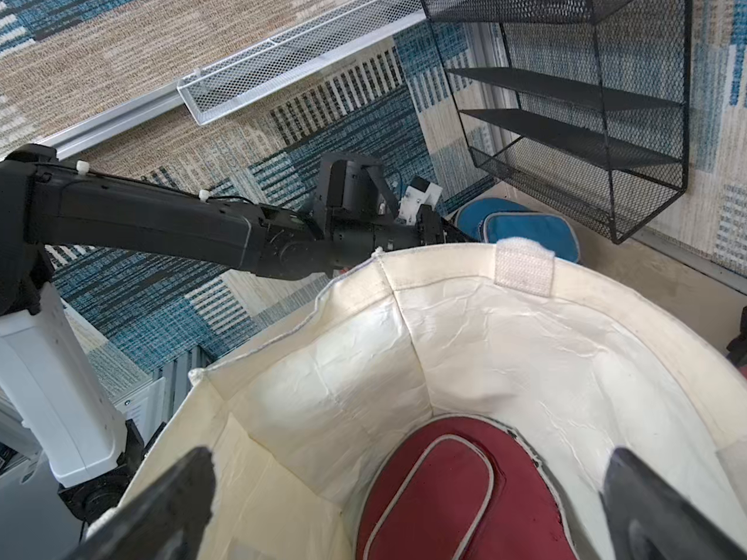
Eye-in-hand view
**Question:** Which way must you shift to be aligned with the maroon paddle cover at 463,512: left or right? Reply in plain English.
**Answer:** To grasp the maroon paddle cover at 463,512, the jaws have to slide right.

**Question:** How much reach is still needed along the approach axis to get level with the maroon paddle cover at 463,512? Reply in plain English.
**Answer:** Looking down the gripper's axis, the fingertips are behind the maroon paddle cover at 463,512 by 14.7 cm.

